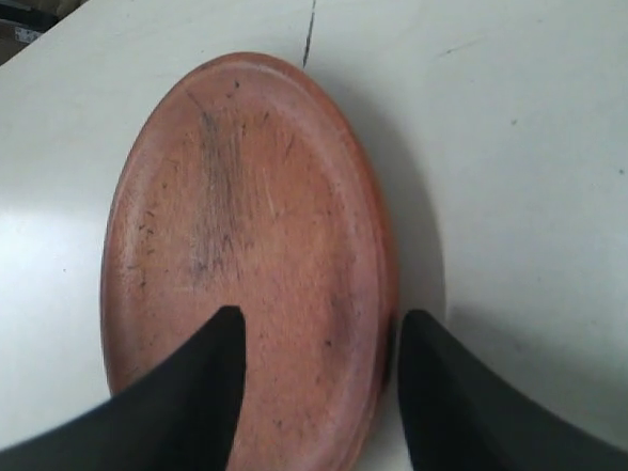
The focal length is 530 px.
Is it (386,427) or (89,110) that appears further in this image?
(89,110)

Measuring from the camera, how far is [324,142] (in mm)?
140

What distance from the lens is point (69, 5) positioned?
6.715 feet

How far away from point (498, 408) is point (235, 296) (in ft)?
0.35

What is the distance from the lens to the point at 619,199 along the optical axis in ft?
0.34

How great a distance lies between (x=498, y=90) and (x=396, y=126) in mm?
28

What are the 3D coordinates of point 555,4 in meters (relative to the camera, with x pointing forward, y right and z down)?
(0.113, 0.052, -0.050)

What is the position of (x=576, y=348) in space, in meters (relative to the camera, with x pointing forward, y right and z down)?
(0.108, 0.053, 0.023)

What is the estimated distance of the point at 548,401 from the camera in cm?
11.1

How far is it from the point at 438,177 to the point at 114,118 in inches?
7.44

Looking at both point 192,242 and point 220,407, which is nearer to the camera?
point 220,407

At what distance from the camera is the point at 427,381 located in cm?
9.7

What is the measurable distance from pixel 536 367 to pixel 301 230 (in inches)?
2.67

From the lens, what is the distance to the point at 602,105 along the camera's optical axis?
106 mm

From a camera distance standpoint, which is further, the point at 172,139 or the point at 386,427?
the point at 172,139

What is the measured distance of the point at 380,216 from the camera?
12.5cm

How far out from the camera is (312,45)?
16.5cm

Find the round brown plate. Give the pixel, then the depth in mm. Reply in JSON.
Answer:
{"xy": [246, 213], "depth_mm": 167}
